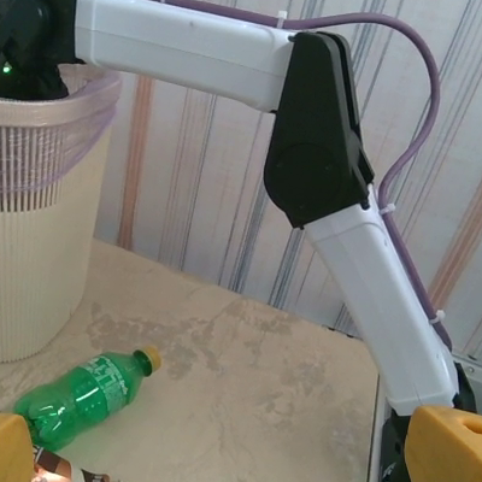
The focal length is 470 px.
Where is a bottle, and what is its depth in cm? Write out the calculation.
Pixel: (69, 405)
Opposite edges: (77, 367), (107, 416)
Span in pixels = √((107 − 77)² + (416 − 367)²) = 57 px
Real span ≈ 5.7 cm
Depth = focal length × real span / span in pixels = 470 × 5.7 / 57 = 47.0 cm
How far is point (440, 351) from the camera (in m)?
0.392
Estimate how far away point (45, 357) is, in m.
0.550
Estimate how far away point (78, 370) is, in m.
0.467
